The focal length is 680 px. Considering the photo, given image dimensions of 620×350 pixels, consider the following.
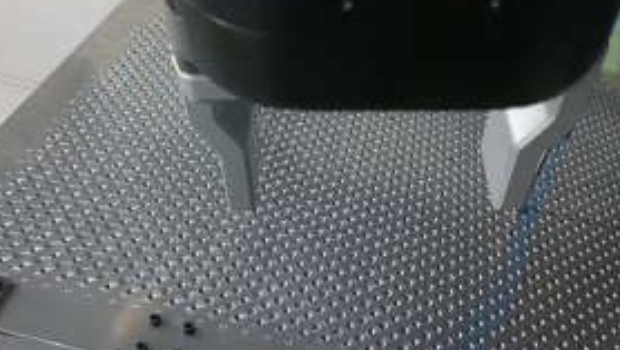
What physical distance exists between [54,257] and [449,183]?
1.442 feet

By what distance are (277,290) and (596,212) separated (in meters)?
0.407

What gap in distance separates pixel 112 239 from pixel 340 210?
238 mm

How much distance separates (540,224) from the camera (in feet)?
2.518

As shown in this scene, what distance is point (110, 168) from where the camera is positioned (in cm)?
74.0

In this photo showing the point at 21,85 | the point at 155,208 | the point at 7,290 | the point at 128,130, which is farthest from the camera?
the point at 21,85

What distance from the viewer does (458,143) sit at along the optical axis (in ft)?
2.839

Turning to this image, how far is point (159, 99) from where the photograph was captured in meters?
0.846

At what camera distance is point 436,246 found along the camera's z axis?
715 mm

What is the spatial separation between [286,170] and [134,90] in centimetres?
22.9

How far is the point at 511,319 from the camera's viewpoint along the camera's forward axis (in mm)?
652

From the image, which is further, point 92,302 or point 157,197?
point 157,197

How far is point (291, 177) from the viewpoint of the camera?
770 millimetres

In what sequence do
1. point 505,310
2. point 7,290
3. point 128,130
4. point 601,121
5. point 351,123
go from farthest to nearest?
point 601,121
point 351,123
point 128,130
point 505,310
point 7,290

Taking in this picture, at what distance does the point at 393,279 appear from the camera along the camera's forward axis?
0.672m

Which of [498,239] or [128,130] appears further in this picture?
[128,130]

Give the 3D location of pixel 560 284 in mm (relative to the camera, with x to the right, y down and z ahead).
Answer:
(259, 113, 698)

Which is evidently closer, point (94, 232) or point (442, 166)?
point (94, 232)

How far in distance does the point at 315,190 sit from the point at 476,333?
9.22 inches

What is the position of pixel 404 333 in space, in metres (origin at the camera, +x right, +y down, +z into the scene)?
(0.087, 0.146, 0.624)

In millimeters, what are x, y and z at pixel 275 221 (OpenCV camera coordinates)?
(-36, 49, 710)

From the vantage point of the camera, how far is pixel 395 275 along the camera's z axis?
67.6cm

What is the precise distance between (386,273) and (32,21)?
1464 millimetres
